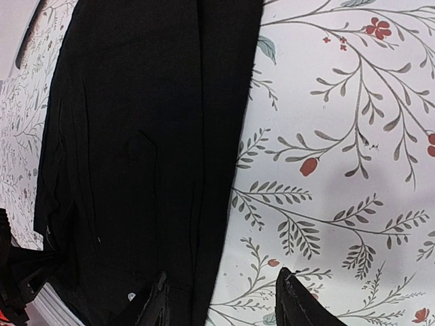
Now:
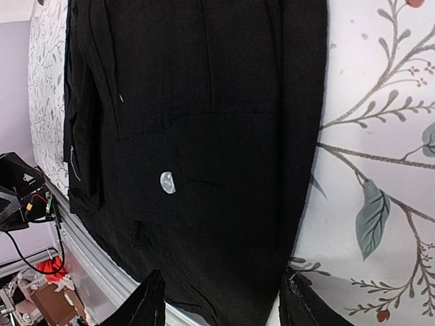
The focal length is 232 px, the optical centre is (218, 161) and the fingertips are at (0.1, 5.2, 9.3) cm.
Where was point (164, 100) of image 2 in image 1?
[132, 261]
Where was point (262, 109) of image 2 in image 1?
[184, 288]
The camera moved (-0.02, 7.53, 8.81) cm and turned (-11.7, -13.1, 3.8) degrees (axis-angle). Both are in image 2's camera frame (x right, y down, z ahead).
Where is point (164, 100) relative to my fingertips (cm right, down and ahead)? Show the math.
Same point in image 1: (132, 261)
Lens distortion: too large to triangulate
Depth ≈ 10.4 cm
Right of the camera ≈ -2.5 cm
Down from the camera ≈ -2.9 cm
From the fingertips = (right, down, depth) - fingertips = (-2.5, -2.9, 10.4) - (0.1, 5.2, 9.3) = (-2.6, -8.1, 1.1) cm
Would the fingertips close on that exact spot? no
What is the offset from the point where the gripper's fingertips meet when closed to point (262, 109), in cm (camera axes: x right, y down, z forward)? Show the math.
Same point in image 1: (184, 288)
Lens distortion: too large to triangulate
Depth ≈ 7.6 cm
Right of the camera = (x - centre x) × depth / focal length = (262 - 218) × 7.6 / 232 = 1.4 cm
Down from the camera = (y - centre y) × depth / focal length = (109 - 161) × 7.6 / 232 = -1.7 cm
From the fingertips = (right, down, depth) - fingertips = (1.4, -1.7, 7.6) - (0.1, 5.2, 9.3) = (1.3, -6.9, -1.7) cm
Would the fingertips close on that exact spot? no
